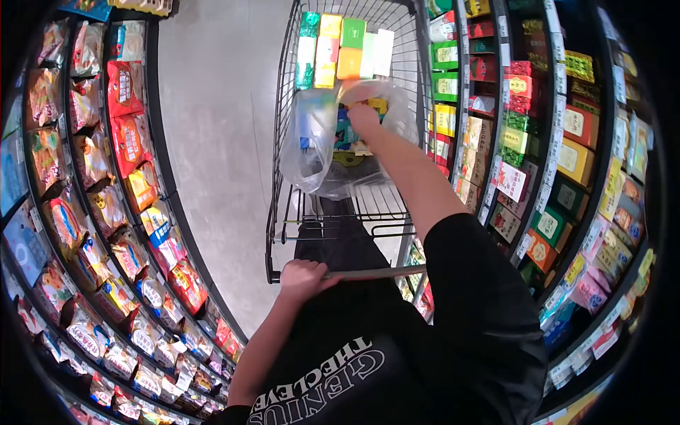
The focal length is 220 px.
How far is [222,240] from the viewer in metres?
1.44

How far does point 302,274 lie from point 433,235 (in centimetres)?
29.3

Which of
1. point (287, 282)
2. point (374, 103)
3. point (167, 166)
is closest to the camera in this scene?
point (287, 282)

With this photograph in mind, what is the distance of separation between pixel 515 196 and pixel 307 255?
0.86 m

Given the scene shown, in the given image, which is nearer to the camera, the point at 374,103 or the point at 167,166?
the point at 374,103

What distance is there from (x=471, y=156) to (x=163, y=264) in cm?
183.4

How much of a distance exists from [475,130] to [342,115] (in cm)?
57.8

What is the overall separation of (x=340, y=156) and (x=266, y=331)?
0.56m

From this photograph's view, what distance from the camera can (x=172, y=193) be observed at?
1.17 meters

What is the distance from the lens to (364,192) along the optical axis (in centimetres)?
58.4

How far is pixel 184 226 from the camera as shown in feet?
4.31

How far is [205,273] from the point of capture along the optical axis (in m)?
1.51

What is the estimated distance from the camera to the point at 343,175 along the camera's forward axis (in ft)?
2.30

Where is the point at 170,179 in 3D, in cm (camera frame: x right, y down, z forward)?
(-105.9, -13.9, 116.5)

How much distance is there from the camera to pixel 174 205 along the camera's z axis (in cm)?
118.9

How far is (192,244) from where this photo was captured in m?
1.41

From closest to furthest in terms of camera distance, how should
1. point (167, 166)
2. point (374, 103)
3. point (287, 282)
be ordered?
point (287, 282) → point (374, 103) → point (167, 166)

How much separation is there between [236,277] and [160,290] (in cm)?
72.8

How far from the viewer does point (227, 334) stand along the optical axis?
1.66 meters

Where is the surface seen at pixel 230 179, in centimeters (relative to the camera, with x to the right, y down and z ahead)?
(-60.3, -12.6, 122.8)

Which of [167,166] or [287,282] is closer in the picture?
[287,282]

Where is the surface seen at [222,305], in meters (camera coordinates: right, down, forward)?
(-1.015, 1.007, 1.718)
